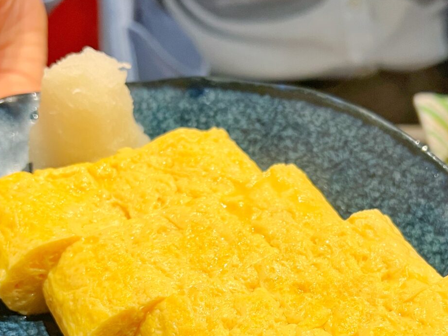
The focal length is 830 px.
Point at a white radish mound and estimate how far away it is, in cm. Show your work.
Position in the image: (83, 112)
Opposite edges: (53, 166), (113, 58)
Span in pixels = sqrt((113 - 53)**2 + (166 - 58)**2) = 124 px
Real span ~ 3.9 cm
Distance = focal length * real span / span in pixels = 830 * 3.9 / 124 = 26.1 cm
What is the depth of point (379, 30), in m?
0.375
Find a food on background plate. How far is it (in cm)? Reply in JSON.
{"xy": [270, 314], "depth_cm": 21.0}
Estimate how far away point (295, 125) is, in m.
0.290
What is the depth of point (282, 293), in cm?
21.6
